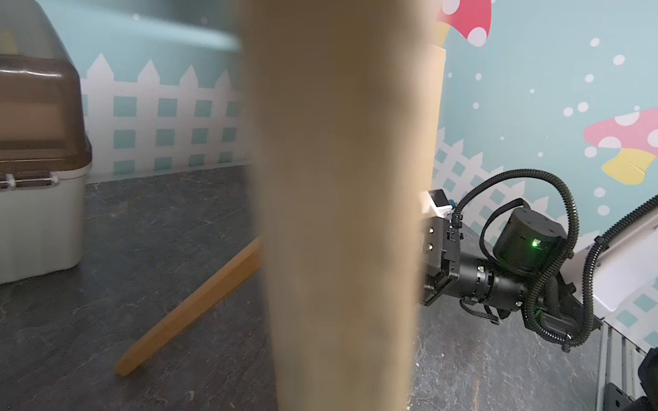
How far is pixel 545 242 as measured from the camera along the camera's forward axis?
34.0 cm

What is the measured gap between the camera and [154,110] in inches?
20.85

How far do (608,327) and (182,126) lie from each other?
900mm

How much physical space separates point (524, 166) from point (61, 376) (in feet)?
2.75

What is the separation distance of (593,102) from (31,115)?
0.85 m

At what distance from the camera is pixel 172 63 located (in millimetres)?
511

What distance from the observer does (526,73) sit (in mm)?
702

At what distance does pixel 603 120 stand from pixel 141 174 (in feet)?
2.81

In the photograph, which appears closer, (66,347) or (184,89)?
(66,347)

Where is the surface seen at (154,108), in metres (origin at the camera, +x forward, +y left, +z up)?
(0.528, 0.260, 0.137)

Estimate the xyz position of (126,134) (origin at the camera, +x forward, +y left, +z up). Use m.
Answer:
(0.521, 0.296, 0.099)

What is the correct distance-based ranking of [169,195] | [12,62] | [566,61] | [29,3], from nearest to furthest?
1. [12,62]
2. [29,3]
3. [169,195]
4. [566,61]

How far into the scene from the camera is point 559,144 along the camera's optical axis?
0.69m

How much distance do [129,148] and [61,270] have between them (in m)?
0.22

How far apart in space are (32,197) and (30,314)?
11.1 cm

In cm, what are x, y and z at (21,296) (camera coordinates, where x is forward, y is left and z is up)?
(34.3, 29.0, -8.2)

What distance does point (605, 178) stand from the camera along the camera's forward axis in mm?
643

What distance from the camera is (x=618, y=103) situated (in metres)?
0.60

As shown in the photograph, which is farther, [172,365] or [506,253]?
[506,253]

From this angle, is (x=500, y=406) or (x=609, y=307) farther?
(x=500, y=406)

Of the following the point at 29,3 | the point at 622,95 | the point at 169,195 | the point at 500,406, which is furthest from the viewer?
the point at 622,95

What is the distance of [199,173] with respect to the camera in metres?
0.57

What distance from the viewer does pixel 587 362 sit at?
54.7 centimetres
